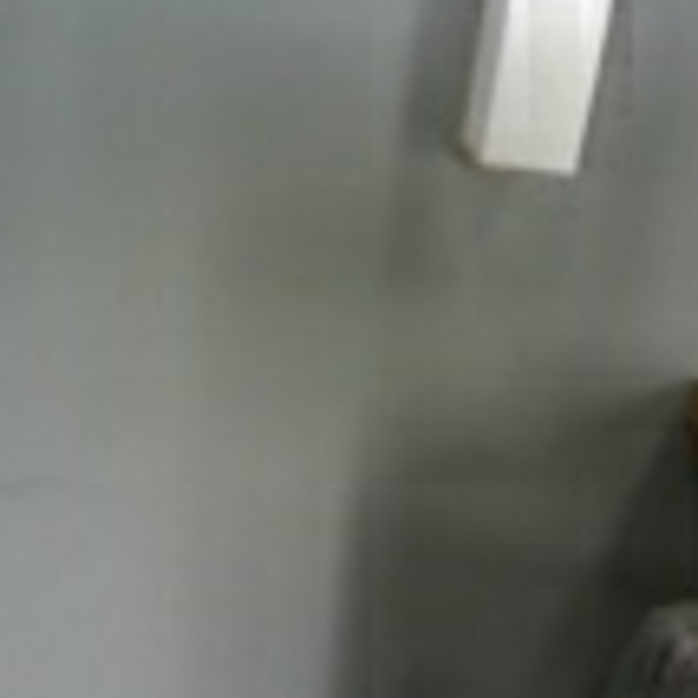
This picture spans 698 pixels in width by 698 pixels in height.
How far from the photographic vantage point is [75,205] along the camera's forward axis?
242 millimetres

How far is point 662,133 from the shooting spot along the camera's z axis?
0.24 meters

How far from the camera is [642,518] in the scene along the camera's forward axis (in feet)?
0.89

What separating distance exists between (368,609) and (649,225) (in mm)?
131

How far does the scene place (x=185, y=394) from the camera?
0.849ft

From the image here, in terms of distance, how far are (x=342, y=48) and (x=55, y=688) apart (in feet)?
0.65

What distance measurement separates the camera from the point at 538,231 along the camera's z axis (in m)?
0.25

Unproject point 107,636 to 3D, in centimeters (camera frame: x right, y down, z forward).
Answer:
(-6.9, 8.3, 28.5)

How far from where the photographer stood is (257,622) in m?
0.28

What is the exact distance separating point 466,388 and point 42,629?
0.457 feet

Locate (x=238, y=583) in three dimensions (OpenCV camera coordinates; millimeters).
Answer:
(-31, 67, 279)

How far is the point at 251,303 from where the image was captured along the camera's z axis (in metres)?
0.25

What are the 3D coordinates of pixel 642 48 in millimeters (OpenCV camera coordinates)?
(68, -69, 232)

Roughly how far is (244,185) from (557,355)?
91mm

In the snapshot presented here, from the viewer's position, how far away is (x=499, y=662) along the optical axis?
287 mm

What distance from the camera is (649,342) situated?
25.5 centimetres

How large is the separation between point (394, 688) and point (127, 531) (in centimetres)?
9.1

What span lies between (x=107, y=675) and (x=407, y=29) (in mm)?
197
